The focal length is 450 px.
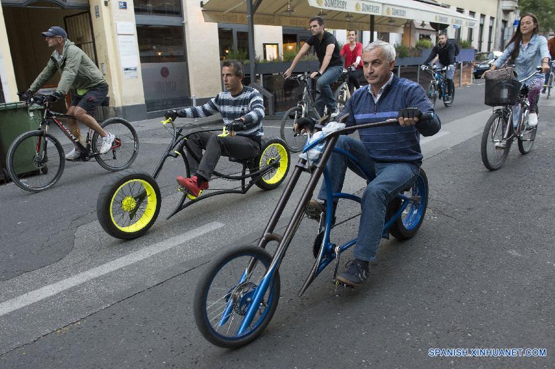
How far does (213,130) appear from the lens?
4352mm

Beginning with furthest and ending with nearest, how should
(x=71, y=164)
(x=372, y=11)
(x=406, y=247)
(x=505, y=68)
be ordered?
1. (x=372, y=11)
2. (x=71, y=164)
3. (x=505, y=68)
4. (x=406, y=247)

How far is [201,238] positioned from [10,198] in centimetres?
284

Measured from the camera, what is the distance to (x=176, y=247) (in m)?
3.80

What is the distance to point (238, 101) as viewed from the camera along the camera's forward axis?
4.73 m

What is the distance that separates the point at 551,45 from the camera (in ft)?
31.2

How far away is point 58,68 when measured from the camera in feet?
20.9

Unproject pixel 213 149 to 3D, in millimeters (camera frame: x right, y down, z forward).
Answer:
(-595, -327, 4234)

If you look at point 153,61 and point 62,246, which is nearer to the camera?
point 62,246

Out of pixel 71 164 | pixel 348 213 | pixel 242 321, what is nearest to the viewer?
pixel 242 321

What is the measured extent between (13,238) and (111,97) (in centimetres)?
794

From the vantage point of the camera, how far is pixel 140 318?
279 centimetres

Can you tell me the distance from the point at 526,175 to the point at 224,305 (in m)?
4.55

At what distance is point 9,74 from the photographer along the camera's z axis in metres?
9.42

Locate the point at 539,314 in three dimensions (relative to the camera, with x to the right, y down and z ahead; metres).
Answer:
(1.56, 0.77, 2.70)

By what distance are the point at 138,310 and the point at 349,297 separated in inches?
53.6

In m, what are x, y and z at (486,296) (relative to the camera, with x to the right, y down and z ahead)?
(1.34, 0.72, 2.92)

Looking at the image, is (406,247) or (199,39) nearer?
(406,247)

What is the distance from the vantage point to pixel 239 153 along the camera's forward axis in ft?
14.9

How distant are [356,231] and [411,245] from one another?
0.50m

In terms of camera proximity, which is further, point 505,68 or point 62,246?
point 505,68

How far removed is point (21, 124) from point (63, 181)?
1.03 metres

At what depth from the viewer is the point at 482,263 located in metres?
3.37
